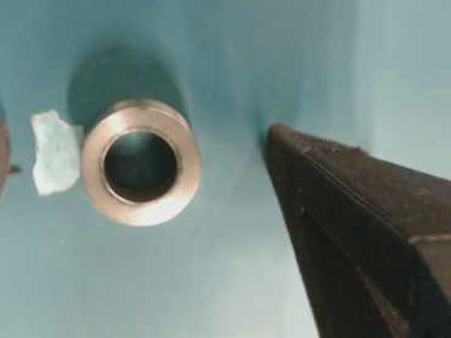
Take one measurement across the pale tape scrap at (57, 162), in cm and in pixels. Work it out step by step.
Actual span ≈ 1.8 cm
Opposite edges: (56, 110), (58, 192)
Span in the image = sqrt((58 - 56)^2 + (192 - 110)^2) = 82 px
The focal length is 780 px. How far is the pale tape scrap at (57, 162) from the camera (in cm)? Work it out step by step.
Depth = focal length * actual span / span in the image = 780 * 1.8 / 82 = 17.1 cm
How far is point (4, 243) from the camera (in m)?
0.173
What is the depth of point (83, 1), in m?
0.165
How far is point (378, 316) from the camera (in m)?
0.121
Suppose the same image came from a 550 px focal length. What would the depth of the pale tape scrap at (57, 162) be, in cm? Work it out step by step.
Depth = focal length * actual span / span in the image = 550 * 1.8 / 82 = 12.1 cm
